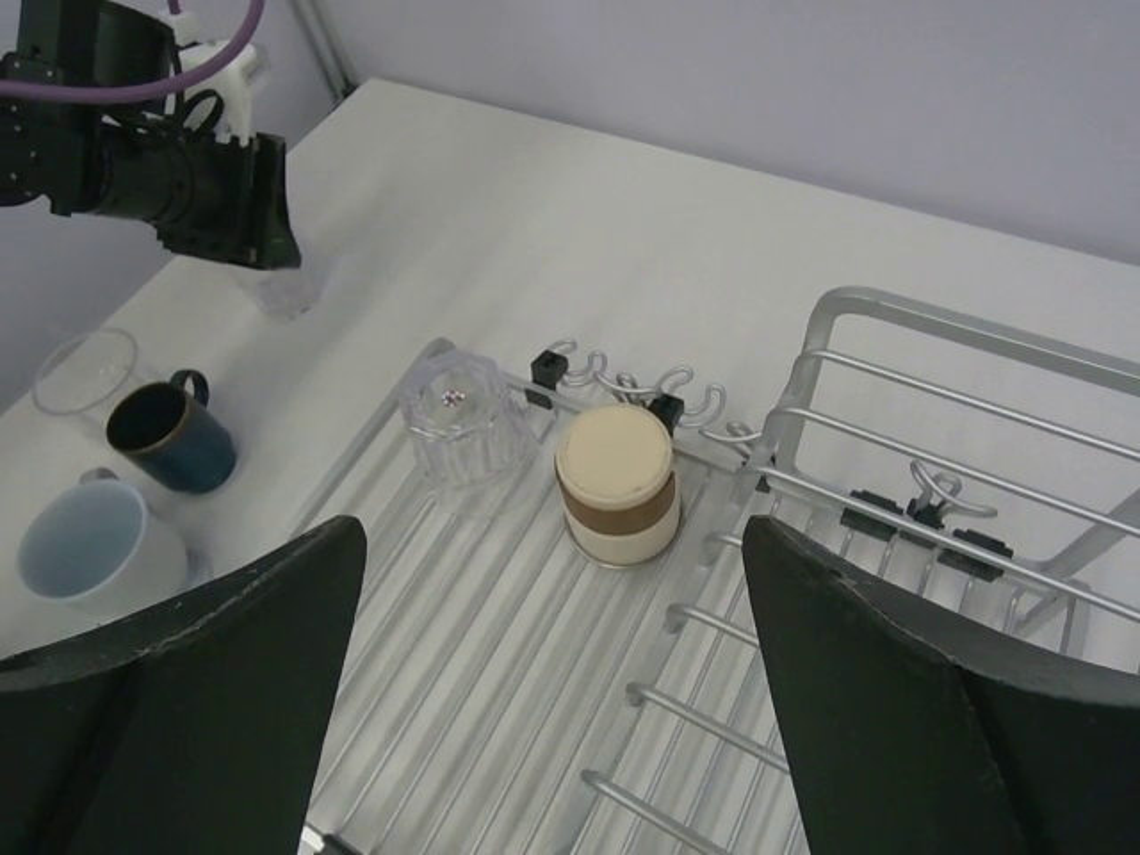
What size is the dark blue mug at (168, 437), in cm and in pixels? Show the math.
Real size ≈ 8.9 cm
Endpoints: (146, 385), (193, 493)
Size in the image = √((193 − 146)² + (493 − 385)²) = 118 px
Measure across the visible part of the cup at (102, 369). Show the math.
Real size ≈ 8.0 cm
Endpoints: (56, 416), (134, 338)
Size in the image = √((134 − 56)² + (416 − 338)²) = 110 px
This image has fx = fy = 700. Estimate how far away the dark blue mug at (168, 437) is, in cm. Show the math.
Depth = focal length × real size ÷ size in the image = 700 × 8.9 ÷ 118 = 52.8 cm
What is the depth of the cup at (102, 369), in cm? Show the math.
Depth = focal length × real size ÷ size in the image = 700 × 8.0 ÷ 110 = 50.9 cm
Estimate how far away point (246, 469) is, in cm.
57.0
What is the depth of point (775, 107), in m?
0.63
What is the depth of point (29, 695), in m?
0.06
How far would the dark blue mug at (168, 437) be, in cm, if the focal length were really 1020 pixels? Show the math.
Depth = focal length × real size ÷ size in the image = 1020 × 8.9 ÷ 118 = 76.9 cm
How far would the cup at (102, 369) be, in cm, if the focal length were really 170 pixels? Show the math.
Depth = focal length × real size ÷ size in the image = 170 × 8.0 ÷ 110 = 12.4 cm
